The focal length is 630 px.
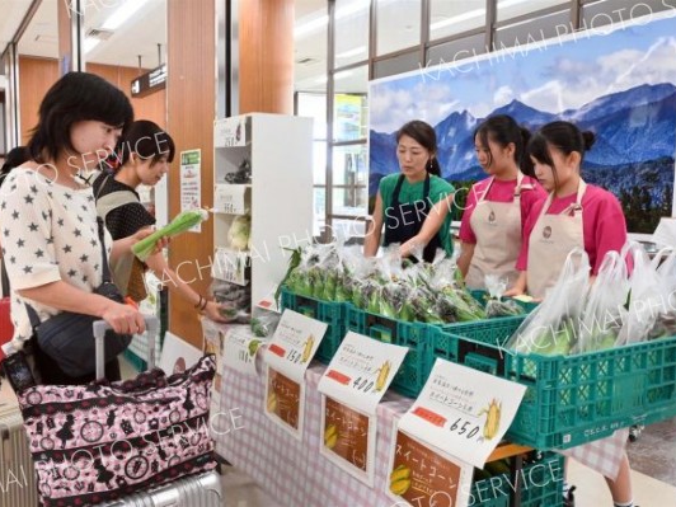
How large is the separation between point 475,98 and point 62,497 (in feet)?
18.7

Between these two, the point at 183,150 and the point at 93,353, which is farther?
the point at 183,150

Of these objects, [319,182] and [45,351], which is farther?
[319,182]

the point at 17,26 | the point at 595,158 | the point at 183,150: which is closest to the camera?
the point at 183,150

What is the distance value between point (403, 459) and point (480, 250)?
1597 mm

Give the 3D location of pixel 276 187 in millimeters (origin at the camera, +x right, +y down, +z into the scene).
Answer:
(-299, -320, 3060)

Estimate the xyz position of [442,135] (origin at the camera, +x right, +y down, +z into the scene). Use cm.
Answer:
(112, -126, 678)

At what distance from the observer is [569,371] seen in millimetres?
1376

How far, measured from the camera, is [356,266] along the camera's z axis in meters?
2.07

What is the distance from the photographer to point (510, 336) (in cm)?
176

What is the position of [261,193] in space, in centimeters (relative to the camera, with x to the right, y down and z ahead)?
(-37, -29, 303)

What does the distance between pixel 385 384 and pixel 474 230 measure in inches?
60.7

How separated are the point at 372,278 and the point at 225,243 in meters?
1.65

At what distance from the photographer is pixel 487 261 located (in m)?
2.95

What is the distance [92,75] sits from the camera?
65.1 inches

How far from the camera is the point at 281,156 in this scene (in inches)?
120

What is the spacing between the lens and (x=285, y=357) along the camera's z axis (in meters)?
2.07

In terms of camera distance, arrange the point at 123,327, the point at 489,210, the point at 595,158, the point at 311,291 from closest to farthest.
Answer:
the point at 123,327
the point at 311,291
the point at 489,210
the point at 595,158

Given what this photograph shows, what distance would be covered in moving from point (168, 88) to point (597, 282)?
136 inches

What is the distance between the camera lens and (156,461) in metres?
1.50

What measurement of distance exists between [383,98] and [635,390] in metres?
6.44

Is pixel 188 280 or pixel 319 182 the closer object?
pixel 188 280

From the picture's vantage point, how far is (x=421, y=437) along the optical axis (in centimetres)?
147
